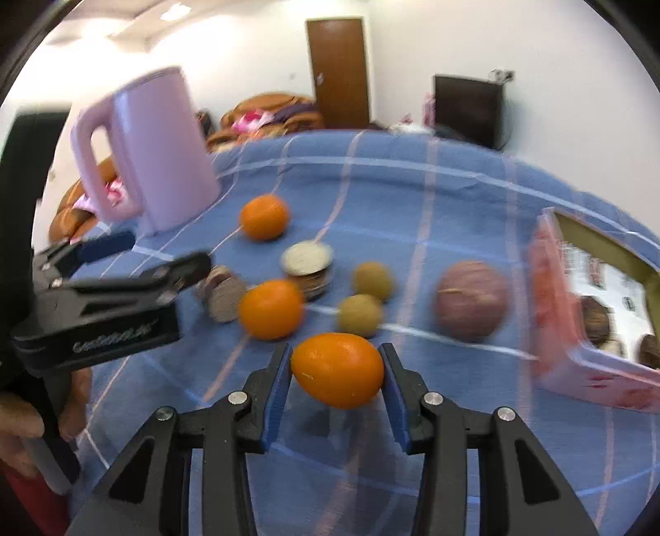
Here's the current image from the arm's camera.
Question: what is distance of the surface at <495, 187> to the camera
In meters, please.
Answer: approx. 0.203 meters

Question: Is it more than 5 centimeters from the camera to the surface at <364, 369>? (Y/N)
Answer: Y

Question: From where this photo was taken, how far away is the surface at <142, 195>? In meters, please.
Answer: approx. 0.239 meters

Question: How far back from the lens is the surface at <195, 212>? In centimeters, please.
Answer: approx. 29.4 centimeters

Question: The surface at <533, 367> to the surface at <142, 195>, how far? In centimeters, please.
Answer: approx. 42.2 centimeters

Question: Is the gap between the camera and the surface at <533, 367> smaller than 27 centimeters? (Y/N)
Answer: Y

